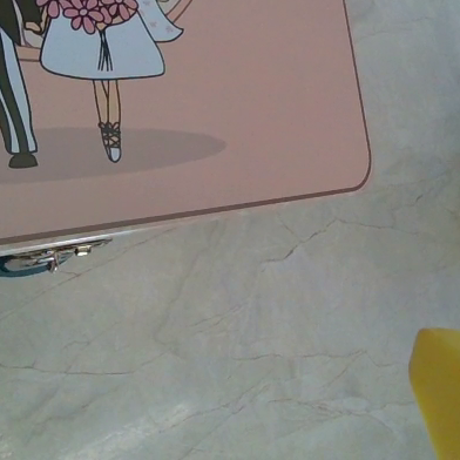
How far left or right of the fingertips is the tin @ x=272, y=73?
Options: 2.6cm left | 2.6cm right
2.6cm right
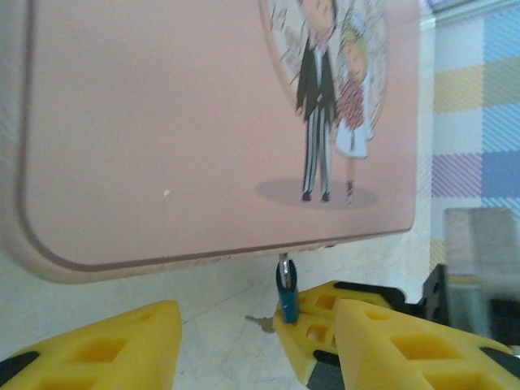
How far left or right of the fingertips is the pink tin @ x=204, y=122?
1.4cm left
